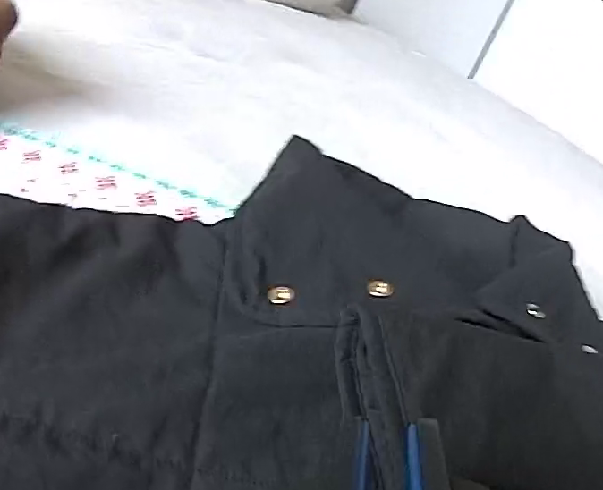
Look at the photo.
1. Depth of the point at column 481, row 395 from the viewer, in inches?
8.5 in
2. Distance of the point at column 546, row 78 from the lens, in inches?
70.3 in
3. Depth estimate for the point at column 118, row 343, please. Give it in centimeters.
18.7 cm
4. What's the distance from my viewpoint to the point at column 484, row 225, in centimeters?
37.1 cm
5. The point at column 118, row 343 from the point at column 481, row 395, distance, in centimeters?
14.6 cm
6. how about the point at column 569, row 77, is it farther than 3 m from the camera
no
